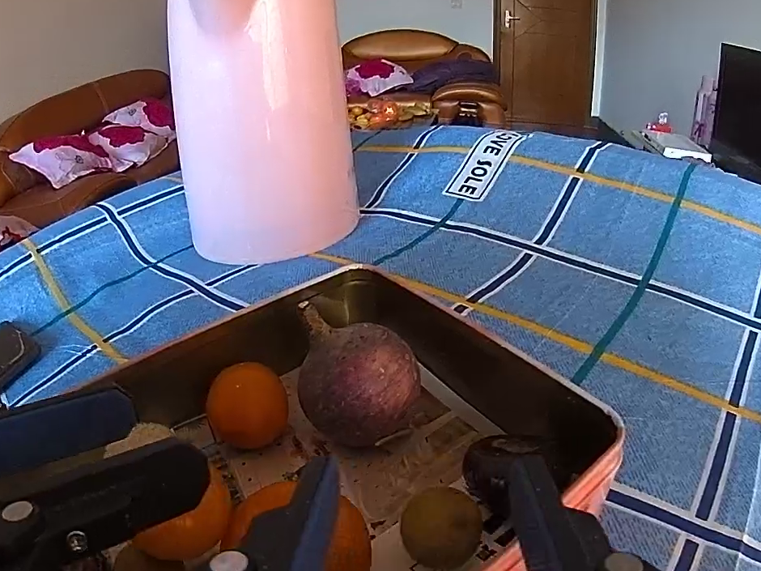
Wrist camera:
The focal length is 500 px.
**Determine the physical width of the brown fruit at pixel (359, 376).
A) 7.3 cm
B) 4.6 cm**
B)

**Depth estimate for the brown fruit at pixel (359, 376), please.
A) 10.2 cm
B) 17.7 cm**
B)

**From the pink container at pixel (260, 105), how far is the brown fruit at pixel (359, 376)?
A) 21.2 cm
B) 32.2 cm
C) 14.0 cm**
A)

